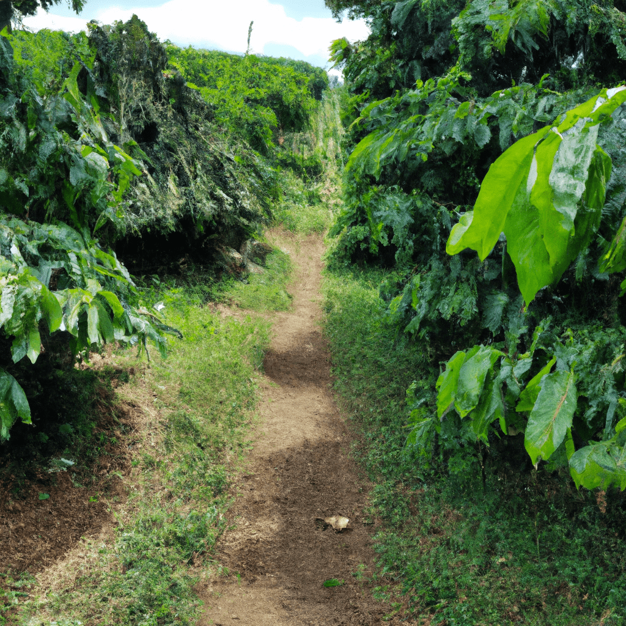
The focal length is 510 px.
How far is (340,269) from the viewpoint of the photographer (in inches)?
535

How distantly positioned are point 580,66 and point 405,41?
1883 millimetres

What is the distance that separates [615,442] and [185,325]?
7.28 metres

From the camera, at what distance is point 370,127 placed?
16.9 feet

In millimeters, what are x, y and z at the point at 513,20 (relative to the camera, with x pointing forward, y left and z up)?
(3561, -1409, 2059)

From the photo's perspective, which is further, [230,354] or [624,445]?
[230,354]

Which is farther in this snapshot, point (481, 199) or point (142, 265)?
point (142, 265)

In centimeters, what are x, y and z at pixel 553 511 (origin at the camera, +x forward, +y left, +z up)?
(400, -190, -157)

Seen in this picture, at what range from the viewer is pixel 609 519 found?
3.69 meters

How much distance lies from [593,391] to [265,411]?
15.8ft

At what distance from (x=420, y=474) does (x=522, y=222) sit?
4859 mm

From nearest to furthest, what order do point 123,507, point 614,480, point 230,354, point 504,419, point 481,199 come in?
point 481,199 → point 614,480 → point 504,419 → point 123,507 → point 230,354

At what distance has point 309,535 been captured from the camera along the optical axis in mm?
4668

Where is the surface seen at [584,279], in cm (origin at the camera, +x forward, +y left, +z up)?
(317, -170, 21)

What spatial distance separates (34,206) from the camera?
4008 millimetres

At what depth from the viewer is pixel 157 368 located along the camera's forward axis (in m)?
6.59

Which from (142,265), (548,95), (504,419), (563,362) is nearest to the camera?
(504,419)

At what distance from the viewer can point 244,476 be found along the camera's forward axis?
5402 mm

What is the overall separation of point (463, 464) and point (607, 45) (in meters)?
3.55

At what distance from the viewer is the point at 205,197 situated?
10094mm

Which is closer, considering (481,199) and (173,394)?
(481,199)

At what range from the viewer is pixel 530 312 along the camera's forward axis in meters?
3.44

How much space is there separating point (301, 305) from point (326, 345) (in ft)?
8.41
